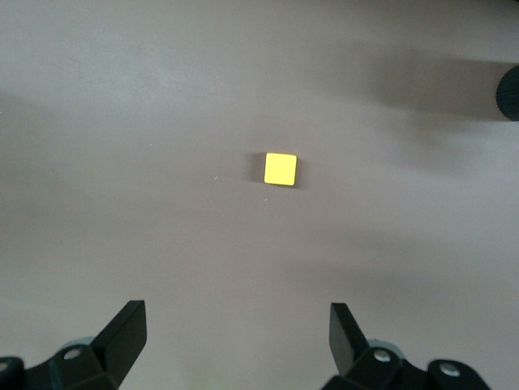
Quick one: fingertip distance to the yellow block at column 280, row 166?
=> 14.8 inches
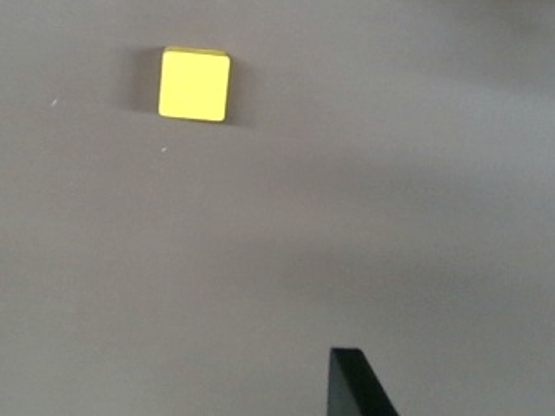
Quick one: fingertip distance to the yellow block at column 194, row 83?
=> 13.1 inches
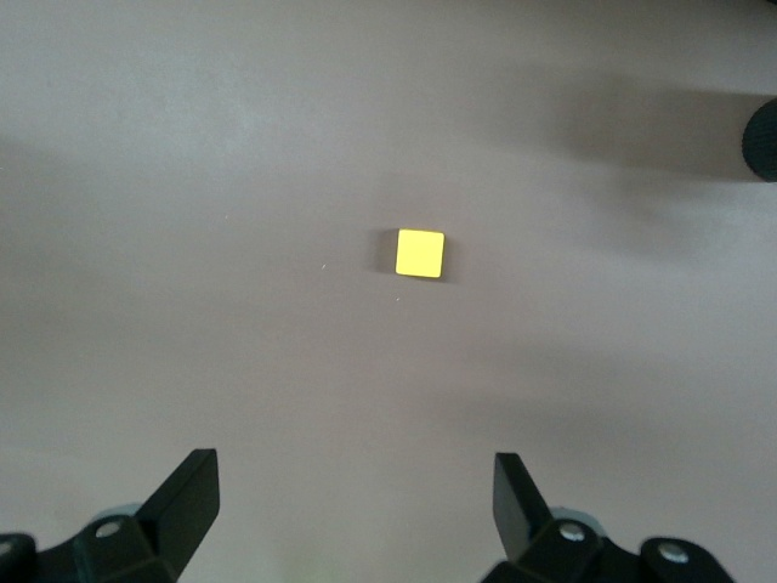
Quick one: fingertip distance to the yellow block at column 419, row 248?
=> 14.8 inches
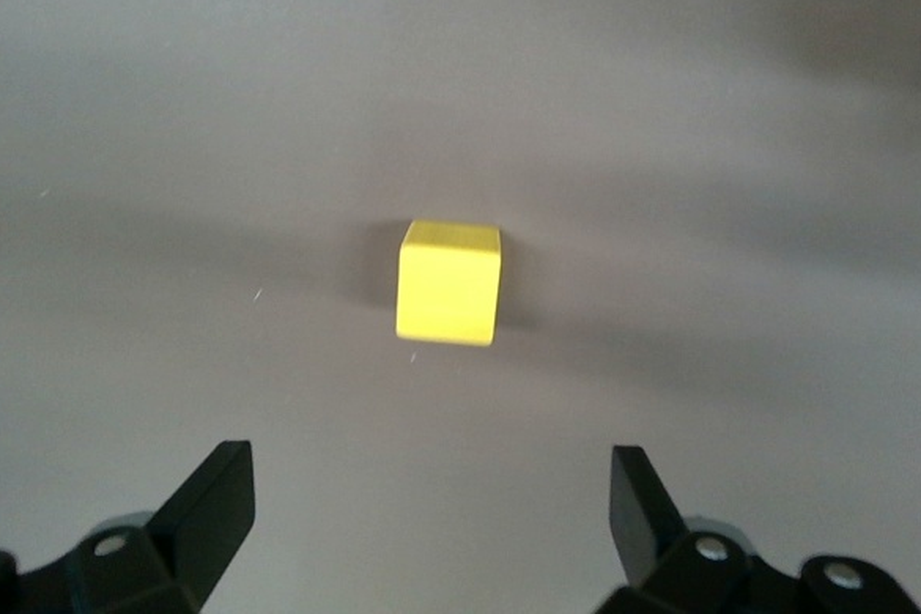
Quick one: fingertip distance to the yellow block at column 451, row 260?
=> 5.8 inches
